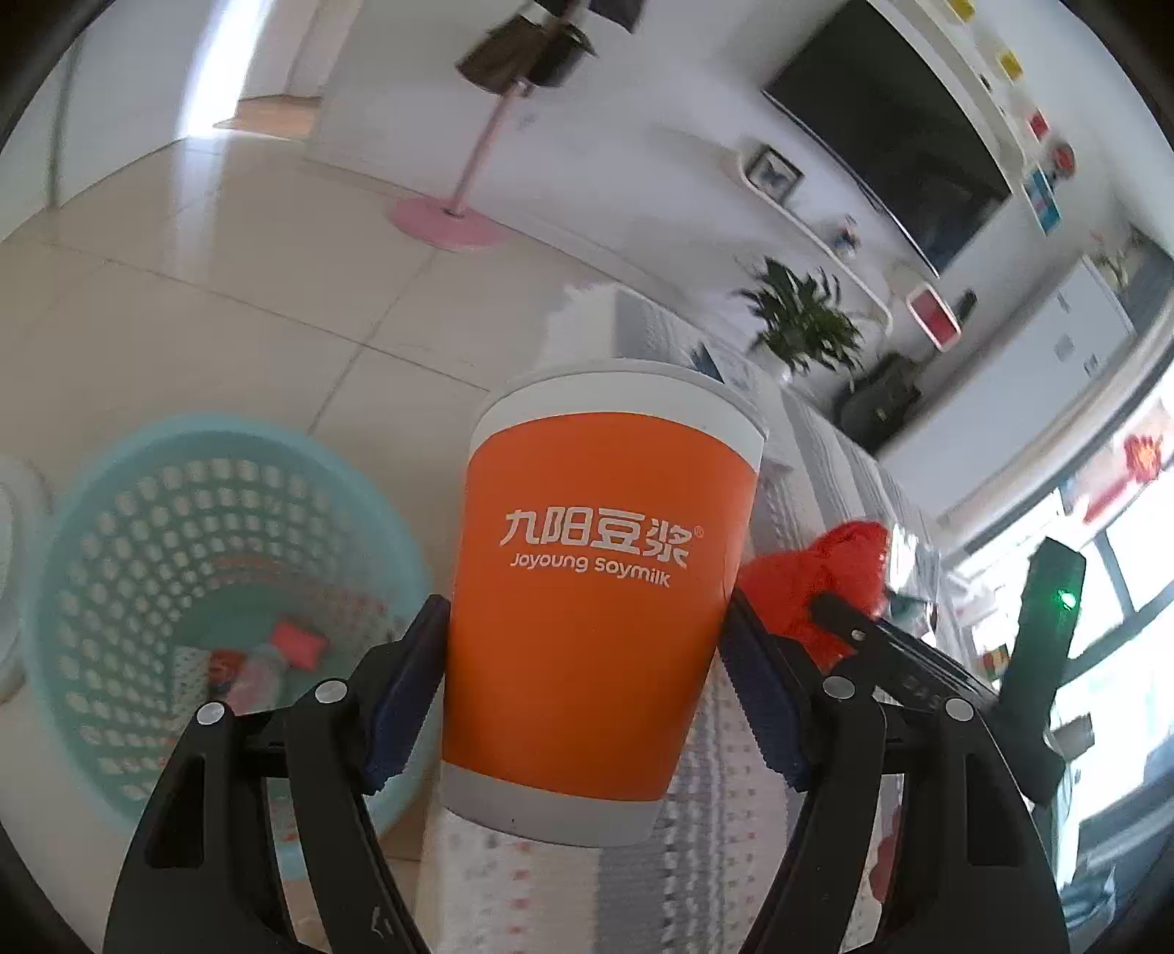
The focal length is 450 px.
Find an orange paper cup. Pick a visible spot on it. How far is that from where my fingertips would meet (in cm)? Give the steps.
Where the fingertips would meet: at (586, 603), depth ≈ 13.1 cm
Orange paper cup: at (609, 488), depth ≈ 9.0 cm
Ahead = object depth − fingertip depth = 9.0 − 13.1 = -4.1 cm
Right of the fingertips ≈ 0.5 cm
Down from the fingertips ≈ -3.4 cm
Straight-line distance = √(ahead² + right² + down²) = √((-4.1)² + 0.5² + (-3.4)²) = 5.3 cm
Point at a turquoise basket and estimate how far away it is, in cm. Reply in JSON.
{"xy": [205, 531], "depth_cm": 25.4}
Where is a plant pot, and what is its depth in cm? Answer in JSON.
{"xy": [760, 352], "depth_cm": 150.5}
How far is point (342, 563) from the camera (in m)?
0.291
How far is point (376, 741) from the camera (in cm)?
6.3
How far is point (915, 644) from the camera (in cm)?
15.6
